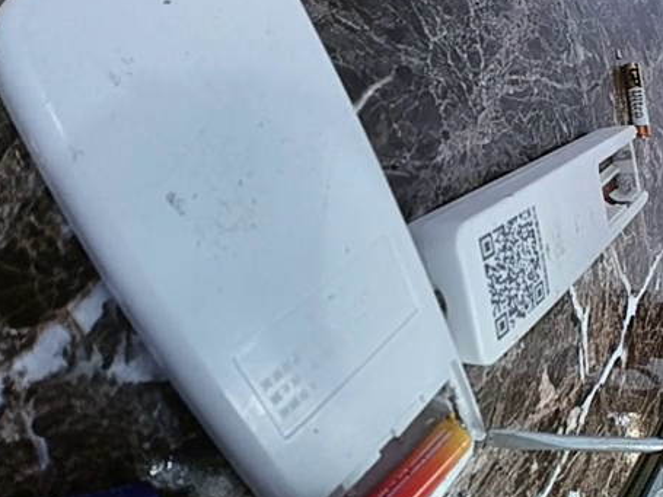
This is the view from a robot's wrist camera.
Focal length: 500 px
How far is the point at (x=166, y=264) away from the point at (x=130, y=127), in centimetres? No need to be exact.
Around 2 cm.
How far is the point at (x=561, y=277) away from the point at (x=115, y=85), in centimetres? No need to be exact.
Around 12 cm.
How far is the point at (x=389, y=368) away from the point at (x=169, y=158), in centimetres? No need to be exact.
Around 6 cm.
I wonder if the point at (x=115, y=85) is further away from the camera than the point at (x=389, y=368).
No.
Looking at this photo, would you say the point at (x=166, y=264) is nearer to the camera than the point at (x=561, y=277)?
Yes.
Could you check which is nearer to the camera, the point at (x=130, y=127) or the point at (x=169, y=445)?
The point at (x=130, y=127).
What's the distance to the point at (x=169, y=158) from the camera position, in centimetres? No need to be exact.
Around 7 cm.
